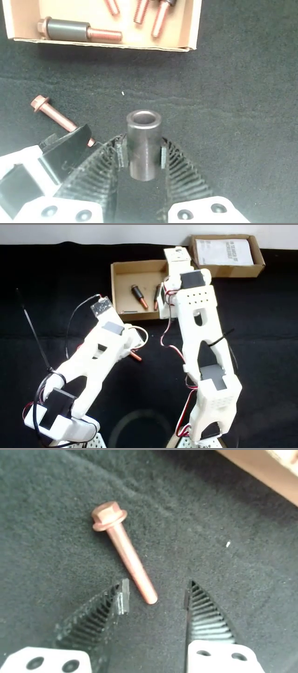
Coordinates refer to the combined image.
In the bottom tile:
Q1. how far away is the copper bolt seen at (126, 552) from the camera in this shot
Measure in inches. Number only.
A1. 4.7

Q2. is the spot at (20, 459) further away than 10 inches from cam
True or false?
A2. false

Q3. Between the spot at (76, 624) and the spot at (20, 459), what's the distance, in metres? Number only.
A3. 0.084

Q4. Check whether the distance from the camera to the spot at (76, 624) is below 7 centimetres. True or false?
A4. false

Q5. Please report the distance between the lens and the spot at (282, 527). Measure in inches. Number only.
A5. 5.5

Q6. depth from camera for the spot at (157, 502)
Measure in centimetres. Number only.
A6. 12.1

